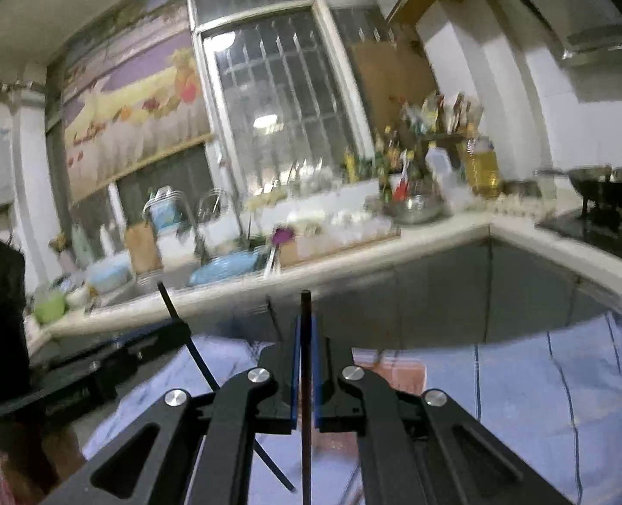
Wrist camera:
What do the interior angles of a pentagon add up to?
The interior angles of a pentagon add up to 540 degrees.
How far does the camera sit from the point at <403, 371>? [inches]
~12.0 inches
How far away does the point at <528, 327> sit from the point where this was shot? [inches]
~23.5 inches
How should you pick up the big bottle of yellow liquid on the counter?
Grip it firmly around the body, keep it upright, and lift it slowly so it doesn't tip or spill.
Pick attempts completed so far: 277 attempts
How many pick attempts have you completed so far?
277 attempts
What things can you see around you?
I can see bottles, bowls, a faucet, a pan on a stove, barred windows, a patterned blind and a dark gripper.
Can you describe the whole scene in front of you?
I'm looking at a kitchen with a long, cluttered counter running below barred windows and around to a stove on the right. Bottles, bowls and other kitchen items are crowded along the counter, and a patterned blind hangs at the upper left. My dark gripper is in the foreground, over a blue surface with dark lines.
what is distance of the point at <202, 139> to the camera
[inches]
~45.9 inches
